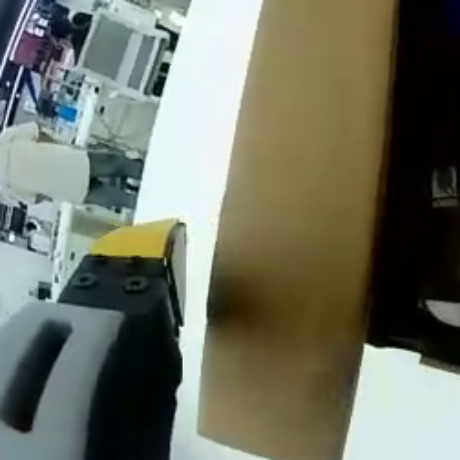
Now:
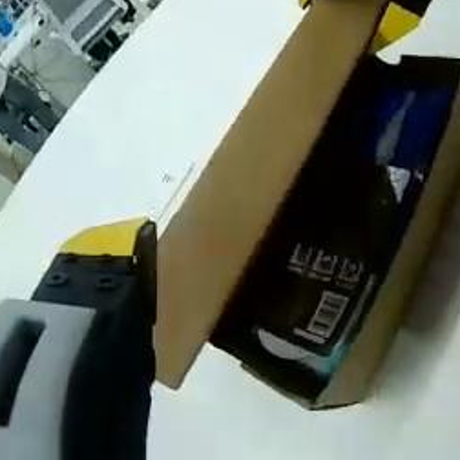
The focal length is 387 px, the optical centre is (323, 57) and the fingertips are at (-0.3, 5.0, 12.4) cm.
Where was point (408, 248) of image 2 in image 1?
out of view
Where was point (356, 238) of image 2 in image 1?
out of view
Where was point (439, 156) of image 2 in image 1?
out of view
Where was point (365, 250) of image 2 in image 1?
out of view
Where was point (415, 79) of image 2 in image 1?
out of view
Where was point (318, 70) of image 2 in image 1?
out of view
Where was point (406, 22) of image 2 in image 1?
out of view
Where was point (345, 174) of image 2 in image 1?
[451, 61]
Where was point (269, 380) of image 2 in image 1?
[454, 366]
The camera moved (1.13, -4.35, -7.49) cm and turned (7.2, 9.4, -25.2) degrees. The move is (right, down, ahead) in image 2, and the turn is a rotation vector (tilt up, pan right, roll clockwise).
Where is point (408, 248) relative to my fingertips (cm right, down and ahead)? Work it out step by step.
Same point in image 1: out of view, so can't triangulate
Estimated depth ≈ 24.3 cm
Right of the camera ≈ 6.0 cm
Down from the camera ≈ 13.4 cm
Offset = (right, down, depth) − fingertips = (6.0, 13.4, 24.3) − (-0.3, 5.0, 12.4) = (6.3, 8.4, 11.9) cm
Between the fingers? no
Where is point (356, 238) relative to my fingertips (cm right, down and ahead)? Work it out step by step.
Same point in image 1: out of view, so can't triangulate
Estimated depth ≈ 26.4 cm
Right of the camera ≈ 2.5 cm
Down from the camera ≈ 13.4 cm
Offset = (right, down, depth) − fingertips = (2.5, 13.4, 26.4) − (-0.3, 5.0, 12.4) = (2.8, 8.4, 14.0) cm
Between the fingers? no
